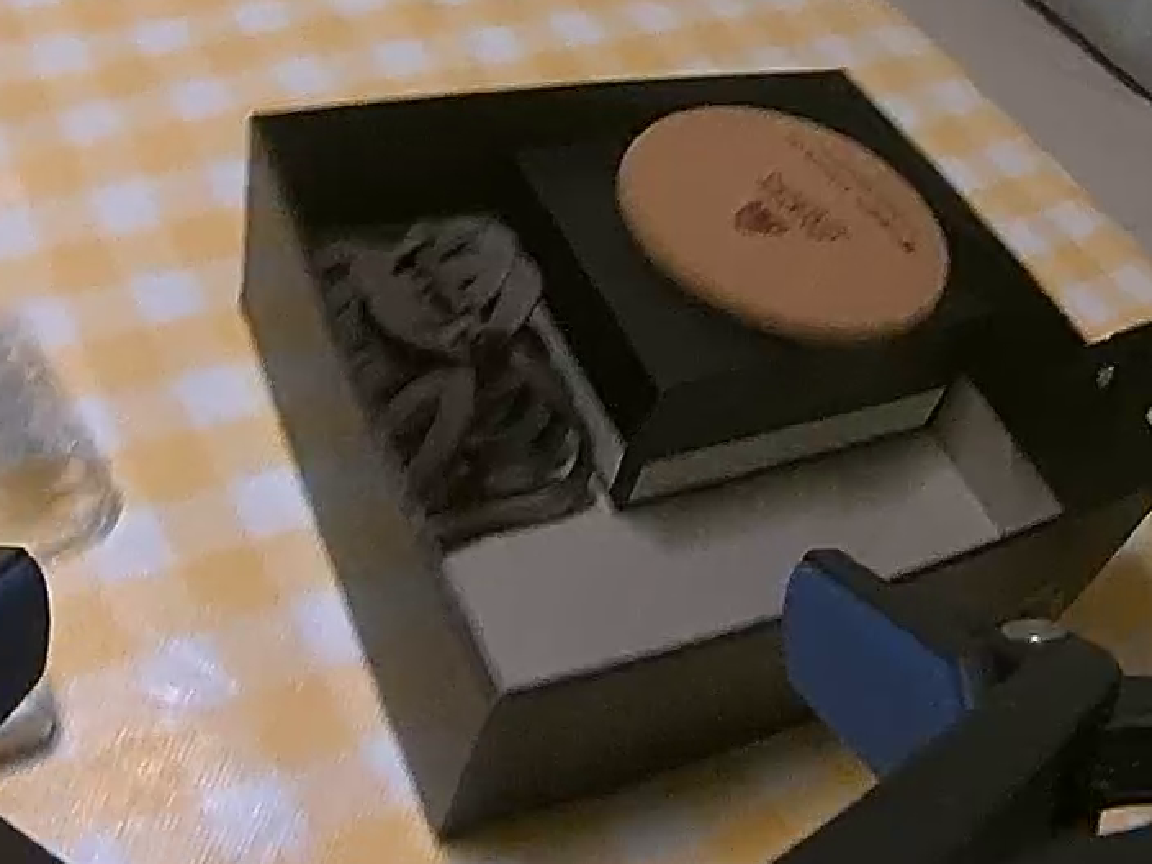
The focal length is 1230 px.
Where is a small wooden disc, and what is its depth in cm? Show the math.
Position in the image: (778, 218)
Edges: (630, 147), (938, 300)
Apparent span = sqrt((938 - 630)^2 + (300 - 147)^2) = 344 px
Real span ≈ 9.7 cm
Distance from the camera = focal length * real span / apparent span = 1230 * 9.7 / 344 = 34.7 cm
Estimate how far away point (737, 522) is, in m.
0.320
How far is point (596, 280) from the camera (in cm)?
31.1
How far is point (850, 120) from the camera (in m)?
0.369
